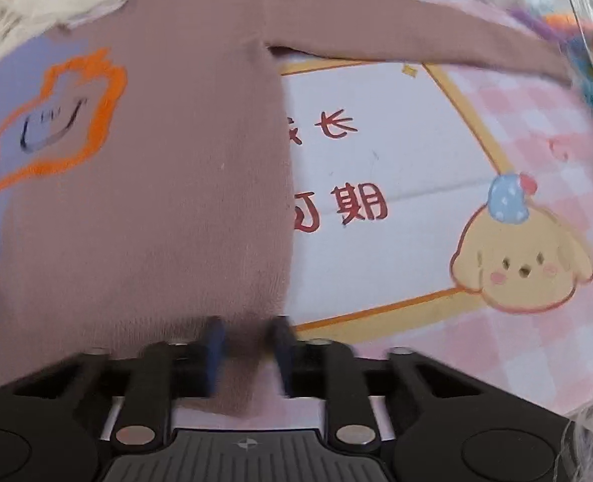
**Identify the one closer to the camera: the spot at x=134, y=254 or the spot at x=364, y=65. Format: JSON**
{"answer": "spot at x=134, y=254"}

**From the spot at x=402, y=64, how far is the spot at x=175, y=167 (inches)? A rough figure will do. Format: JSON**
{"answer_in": 8}

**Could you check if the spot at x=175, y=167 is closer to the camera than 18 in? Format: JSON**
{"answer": true}

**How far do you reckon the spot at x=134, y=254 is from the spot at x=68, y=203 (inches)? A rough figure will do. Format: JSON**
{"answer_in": 3}

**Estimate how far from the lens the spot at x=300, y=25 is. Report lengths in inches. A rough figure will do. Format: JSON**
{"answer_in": 12}

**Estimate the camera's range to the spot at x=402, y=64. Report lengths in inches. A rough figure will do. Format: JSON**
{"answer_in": 11}

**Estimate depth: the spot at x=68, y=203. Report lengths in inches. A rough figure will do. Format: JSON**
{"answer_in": 8}

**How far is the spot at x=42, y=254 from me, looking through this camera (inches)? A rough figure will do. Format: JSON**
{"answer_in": 7}

